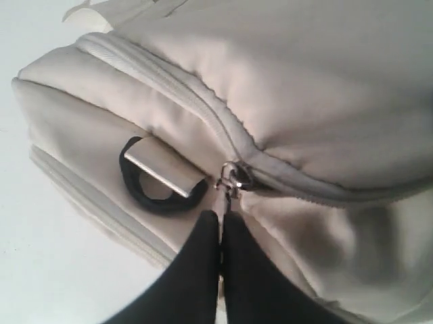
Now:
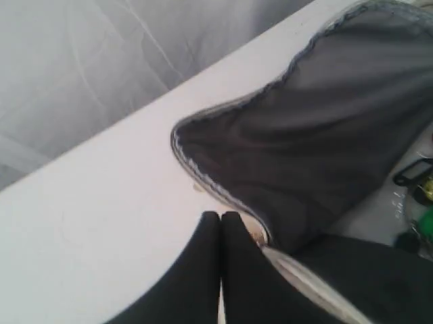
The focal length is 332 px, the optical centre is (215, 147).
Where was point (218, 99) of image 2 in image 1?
out of view
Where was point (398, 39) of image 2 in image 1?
out of view
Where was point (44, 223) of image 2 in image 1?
out of view
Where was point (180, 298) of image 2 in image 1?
on the gripper
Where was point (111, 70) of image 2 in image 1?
out of view
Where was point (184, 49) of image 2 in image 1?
out of view
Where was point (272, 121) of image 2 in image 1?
out of view
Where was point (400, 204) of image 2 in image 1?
out of view
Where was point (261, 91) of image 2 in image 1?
out of view
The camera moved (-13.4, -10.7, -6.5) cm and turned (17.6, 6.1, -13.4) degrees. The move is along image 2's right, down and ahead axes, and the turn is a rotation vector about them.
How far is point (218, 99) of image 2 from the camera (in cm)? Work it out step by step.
In image 1: out of view, so can't triangulate
Estimated depth ≈ 53.8 cm
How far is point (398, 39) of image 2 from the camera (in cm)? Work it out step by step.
In image 1: out of view, so can't triangulate
Estimated depth ≈ 34.5 cm
